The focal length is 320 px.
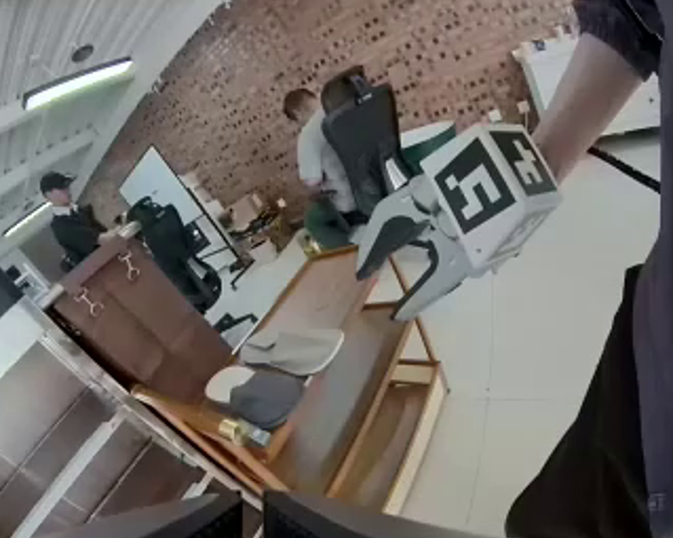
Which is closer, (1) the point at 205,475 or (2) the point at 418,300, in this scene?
(2) the point at 418,300

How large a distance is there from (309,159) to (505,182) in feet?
5.96

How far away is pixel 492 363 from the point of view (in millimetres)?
1187

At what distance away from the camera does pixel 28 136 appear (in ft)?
8.93

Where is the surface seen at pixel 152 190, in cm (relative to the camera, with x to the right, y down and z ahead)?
(-204.3, -99.1, 331.6)

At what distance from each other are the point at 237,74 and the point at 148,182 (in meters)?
1.52

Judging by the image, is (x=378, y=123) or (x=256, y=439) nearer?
(x=256, y=439)

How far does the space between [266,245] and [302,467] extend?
3.17 m

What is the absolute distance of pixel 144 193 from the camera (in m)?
3.38

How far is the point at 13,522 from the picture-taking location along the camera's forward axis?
0.42 metres

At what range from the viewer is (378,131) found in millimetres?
1752

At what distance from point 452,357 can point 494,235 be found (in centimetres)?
118.8

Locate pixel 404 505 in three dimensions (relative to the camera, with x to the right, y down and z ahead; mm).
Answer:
(245, 700, 822)

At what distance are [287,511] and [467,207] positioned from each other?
0.23m

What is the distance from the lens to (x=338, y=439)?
0.65m

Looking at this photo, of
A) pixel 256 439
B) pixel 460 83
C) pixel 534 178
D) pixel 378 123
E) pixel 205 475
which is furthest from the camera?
pixel 460 83

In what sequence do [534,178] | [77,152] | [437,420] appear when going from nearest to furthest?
[534,178] → [437,420] → [77,152]

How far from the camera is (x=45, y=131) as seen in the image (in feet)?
9.80

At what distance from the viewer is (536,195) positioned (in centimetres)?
21.4

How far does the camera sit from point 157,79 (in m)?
3.32

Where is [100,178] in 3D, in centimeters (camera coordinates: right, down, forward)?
(-392.6, -179.1, 460.6)

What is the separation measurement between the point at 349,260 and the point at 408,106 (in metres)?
2.60

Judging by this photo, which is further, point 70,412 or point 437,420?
point 437,420
